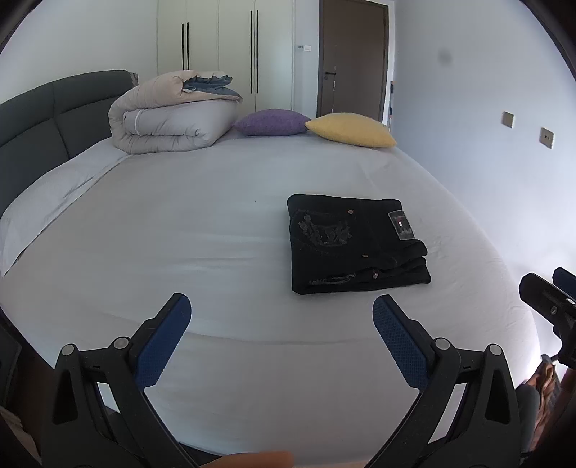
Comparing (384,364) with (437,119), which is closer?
(384,364)

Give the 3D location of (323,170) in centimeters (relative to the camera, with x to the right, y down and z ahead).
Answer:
(13.1, -20.4, 71.2)

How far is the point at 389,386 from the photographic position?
203mm

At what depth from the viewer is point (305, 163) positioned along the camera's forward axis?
0.764 meters

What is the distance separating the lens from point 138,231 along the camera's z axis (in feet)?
1.557

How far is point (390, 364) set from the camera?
0.751 feet

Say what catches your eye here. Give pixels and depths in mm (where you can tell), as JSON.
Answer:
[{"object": "yellow cushion", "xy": [351, 130], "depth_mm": 942}, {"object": "bed", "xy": [180, 252], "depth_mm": 415}, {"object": "rolled duvet", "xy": [169, 119]}, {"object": "purple cushion", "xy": [272, 122], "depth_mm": 1051}]

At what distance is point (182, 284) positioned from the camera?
0.347 meters

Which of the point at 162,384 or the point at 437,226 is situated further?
the point at 437,226

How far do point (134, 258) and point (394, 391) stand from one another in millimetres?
521

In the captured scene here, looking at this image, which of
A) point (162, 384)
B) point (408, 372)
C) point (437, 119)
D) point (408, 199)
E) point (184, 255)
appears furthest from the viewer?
point (437, 119)

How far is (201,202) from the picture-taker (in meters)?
0.562

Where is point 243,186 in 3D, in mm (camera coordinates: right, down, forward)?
(-118, -132, 626)

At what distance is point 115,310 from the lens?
0.287 m

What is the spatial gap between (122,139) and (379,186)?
135.9cm

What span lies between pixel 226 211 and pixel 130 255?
0.256m

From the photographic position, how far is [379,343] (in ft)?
0.846

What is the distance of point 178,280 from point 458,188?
2.095 m
